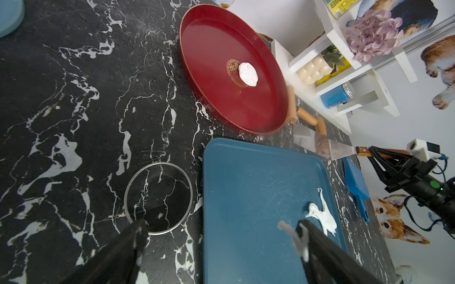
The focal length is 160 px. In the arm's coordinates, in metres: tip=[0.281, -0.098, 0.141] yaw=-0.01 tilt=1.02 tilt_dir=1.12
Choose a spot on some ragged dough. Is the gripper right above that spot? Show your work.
Ragged dough: pixel (247, 71)
Where the gripper would land: (161, 221)
Offset right in the picture ≈ 0.156 m
Offset up in the picture ≈ 0.303 m
Picture right, in the arm's axes = (cos(yaw), sin(yaw)) = (cos(-0.01), sin(-0.01)) = (1.000, -0.010)
Picture up, in the arm's axes = (-sin(yaw), cos(yaw)) = (0.010, 1.000)
Move = offset right · picture right + offset up · picture up = 0.156 · (1.000, -0.010) + 0.303 · (0.010, 1.000) = (0.159, 0.301) m
Goal = tip + move = (0.281, -0.098) + (0.159, 0.301) = (0.440, 0.203) m
Length of the move = √(0.159² + 0.301²) = 0.340 m
Lined up (within 0.02 m)? 0.340 ≥ 0.02, so no
